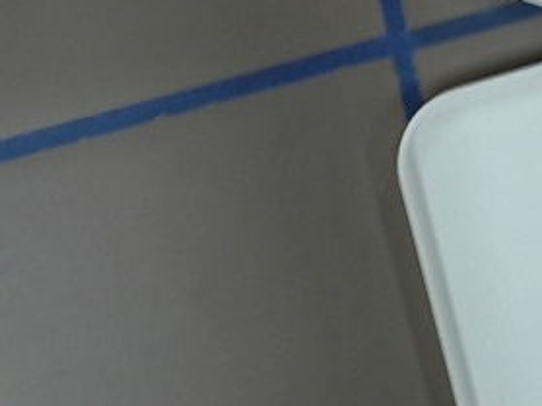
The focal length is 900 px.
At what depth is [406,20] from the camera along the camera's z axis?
408mm

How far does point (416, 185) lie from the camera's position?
1.404 ft

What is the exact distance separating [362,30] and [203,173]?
0.100 m

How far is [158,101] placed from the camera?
0.412 meters

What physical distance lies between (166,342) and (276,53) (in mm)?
150

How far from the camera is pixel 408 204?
0.428 metres

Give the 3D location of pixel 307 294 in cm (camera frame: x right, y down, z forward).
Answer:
(1.8, 4.4, 44.4)

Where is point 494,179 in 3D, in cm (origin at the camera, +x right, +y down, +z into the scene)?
(10.7, -1.1, 43.1)

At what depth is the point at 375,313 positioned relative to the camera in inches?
17.69

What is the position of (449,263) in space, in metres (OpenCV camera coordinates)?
(0.087, 0.029, 0.442)

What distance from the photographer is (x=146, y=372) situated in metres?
0.450

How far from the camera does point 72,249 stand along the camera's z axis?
430mm

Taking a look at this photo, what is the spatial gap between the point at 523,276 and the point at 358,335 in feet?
0.283

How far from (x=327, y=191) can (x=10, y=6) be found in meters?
0.166

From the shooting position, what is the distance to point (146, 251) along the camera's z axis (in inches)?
17.03

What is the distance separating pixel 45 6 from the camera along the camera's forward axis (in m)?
0.397

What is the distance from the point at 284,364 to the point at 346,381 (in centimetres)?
3.3

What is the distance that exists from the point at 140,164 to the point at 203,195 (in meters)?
0.032
